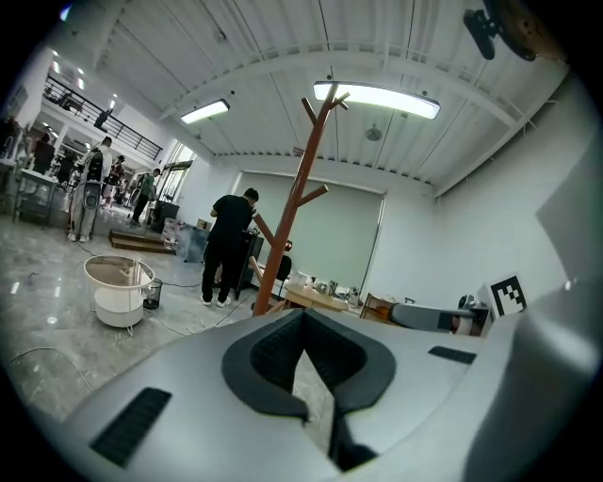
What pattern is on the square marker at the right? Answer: It has a blocky black-and-white pattern.
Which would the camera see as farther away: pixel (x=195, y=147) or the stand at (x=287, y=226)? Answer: pixel (x=195, y=147)
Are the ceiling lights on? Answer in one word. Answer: Yes
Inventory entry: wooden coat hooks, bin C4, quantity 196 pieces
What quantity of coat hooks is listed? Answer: The entry lists 196 pieces.
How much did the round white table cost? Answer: Can't tell from the photo.
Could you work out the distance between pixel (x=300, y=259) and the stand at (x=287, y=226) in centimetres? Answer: around 244 centimetres
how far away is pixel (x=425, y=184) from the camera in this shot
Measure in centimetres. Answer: around 213 centimetres
